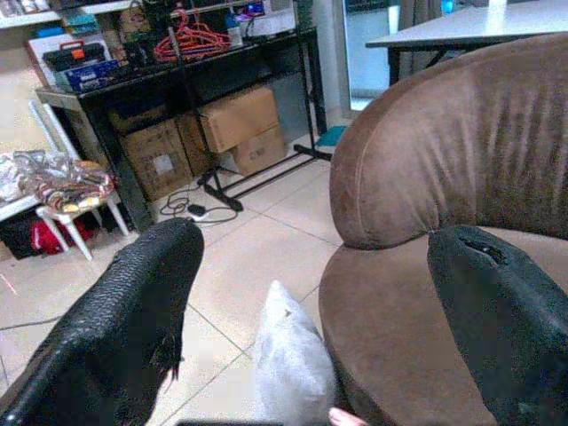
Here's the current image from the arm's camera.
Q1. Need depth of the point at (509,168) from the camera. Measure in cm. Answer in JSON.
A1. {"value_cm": 73.1}

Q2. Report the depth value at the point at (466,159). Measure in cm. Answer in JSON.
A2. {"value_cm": 75.6}

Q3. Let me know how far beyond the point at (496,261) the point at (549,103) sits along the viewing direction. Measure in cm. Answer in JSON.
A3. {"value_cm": 61.1}

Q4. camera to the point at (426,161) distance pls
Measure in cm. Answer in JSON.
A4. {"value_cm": 75.1}

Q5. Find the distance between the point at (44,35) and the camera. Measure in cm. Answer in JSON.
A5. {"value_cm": 175.0}

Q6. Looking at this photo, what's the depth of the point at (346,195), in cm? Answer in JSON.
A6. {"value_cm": 74.1}

